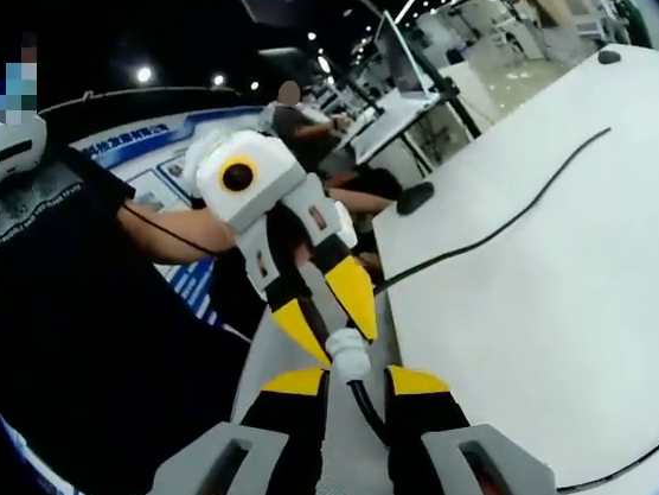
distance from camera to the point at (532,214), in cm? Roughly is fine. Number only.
26

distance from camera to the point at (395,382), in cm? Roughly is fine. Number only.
9

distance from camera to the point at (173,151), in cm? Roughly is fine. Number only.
171

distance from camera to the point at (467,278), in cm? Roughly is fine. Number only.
30

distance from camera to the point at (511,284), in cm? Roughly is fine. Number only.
24

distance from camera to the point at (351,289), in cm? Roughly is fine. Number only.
16

